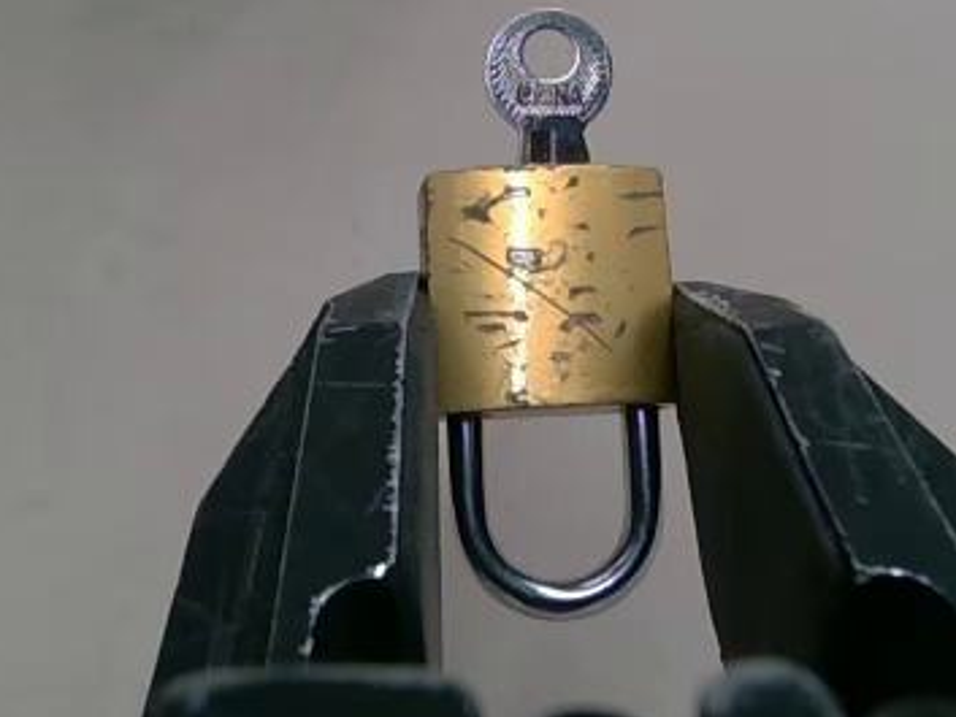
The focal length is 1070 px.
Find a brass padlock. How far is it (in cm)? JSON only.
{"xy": [545, 250], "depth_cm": 10.1}
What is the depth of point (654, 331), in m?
0.102
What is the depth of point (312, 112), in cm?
20.1
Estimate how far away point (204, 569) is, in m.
0.065
